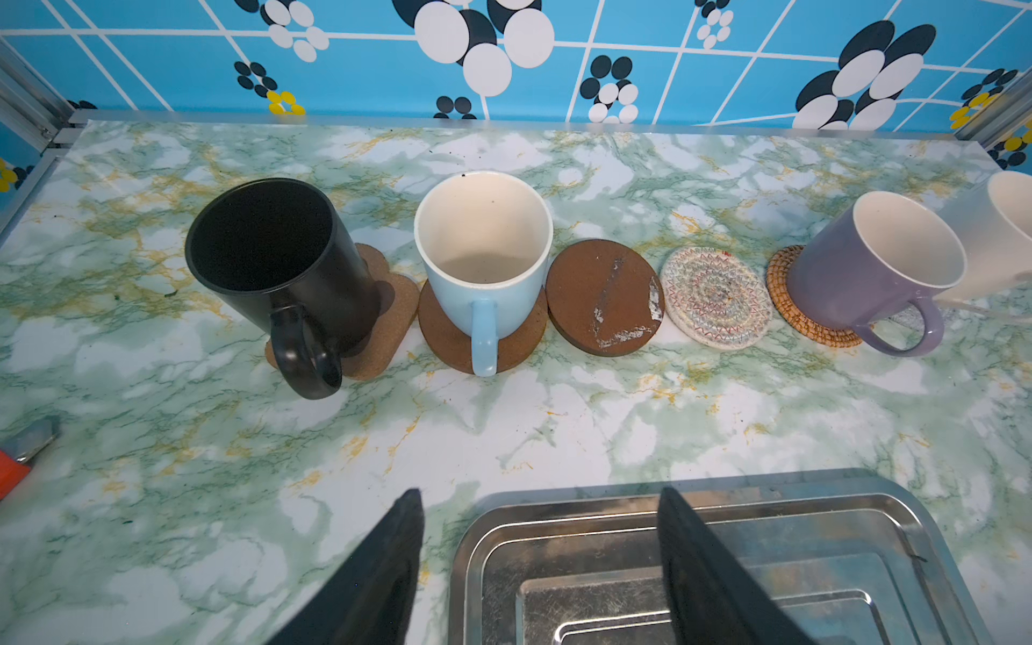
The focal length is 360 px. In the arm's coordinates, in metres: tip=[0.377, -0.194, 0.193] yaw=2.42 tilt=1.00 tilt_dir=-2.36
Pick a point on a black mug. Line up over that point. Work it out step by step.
Black mug: pixel (268, 251)
Where the gripper would land: (507, 520)
Offset right in the picture ~ -0.179 m
Offset up in the picture ~ 0.156 m
Picture right, in the arm's axes = (cos(yaw), sin(yaw)) = (cos(2.42), sin(2.42)) = (-0.751, 0.661)
Picture up, in the arm's axes = (-sin(yaw), cos(yaw)) = (-0.661, -0.751)
Move = offset right * picture right + offset up * picture up = -0.179 * (-0.751, 0.661) + 0.156 * (-0.661, -0.751) = (0.031, -0.235) m
Target = tip + move = (0.377, -0.194) + (0.031, -0.235) = (0.408, -0.429) m
Distance to move = sqrt(0.031**2 + (-0.235)**2) = 0.237 m
Lined up already (within 0.02 m)? 0.237 >= 0.02, so no
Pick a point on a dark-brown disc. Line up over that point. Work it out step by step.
Dark-brown disc: pixel (606, 295)
Where the gripper would land: (507, 520)
Offset right in the picture ~ 0.082 m
Offset up in the picture ~ 0.164 m
Picture right, in the arm's axes = (cos(yaw), sin(yaw)) = (cos(2.42), sin(2.42)) = (-0.751, 0.661)
Picture up, in the arm's axes = (-sin(yaw), cos(yaw)) = (-0.661, -0.751)
Move = offset right * picture right + offset up * picture up = 0.082 * (-0.751, 0.661) + 0.164 * (-0.661, -0.751) = (-0.170, -0.069) m
Target = tip + move = (0.377, -0.194) + (-0.170, -0.069) = (0.207, -0.263) m
Distance to move = sqrt((-0.170)**2 + (-0.069)**2) = 0.183 m
Lined up already (within 0.02 m)? 0.183 >= 0.02, so no
